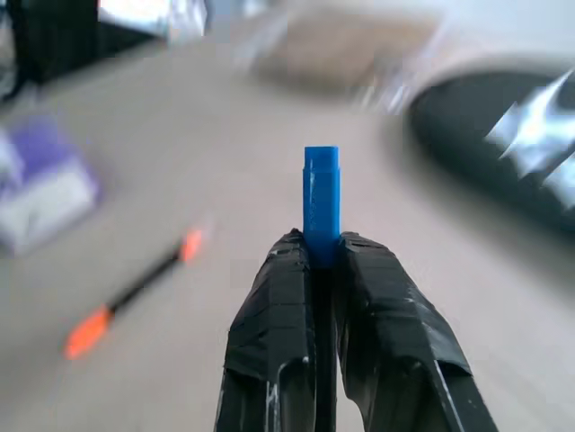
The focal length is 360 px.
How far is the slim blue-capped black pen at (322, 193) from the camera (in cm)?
9.3
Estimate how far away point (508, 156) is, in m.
0.256
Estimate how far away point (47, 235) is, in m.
0.308
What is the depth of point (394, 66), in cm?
39.5
